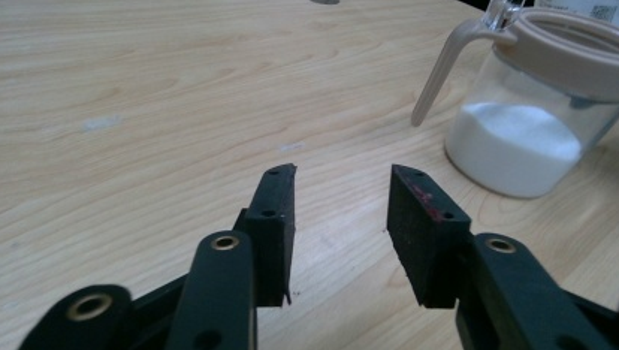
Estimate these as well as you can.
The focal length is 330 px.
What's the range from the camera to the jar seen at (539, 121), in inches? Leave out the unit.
7.0
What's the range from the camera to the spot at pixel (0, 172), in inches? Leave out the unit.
6.9
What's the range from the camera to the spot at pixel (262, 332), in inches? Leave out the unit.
5.3
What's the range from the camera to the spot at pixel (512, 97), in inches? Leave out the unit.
7.1
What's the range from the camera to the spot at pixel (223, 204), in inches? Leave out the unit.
7.0
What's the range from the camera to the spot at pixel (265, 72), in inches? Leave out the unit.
11.4
